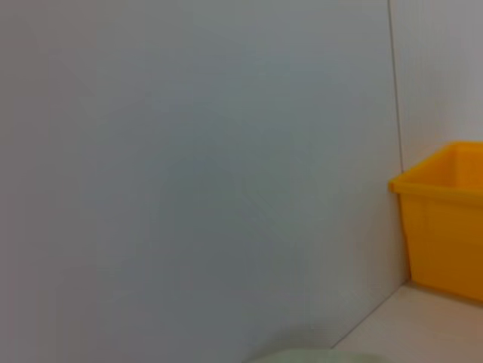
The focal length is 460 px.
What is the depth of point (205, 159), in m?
0.300
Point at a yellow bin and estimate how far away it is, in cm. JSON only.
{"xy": [440, 192], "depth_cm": 41.5}
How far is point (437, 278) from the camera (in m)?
0.463
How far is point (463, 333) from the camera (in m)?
0.406
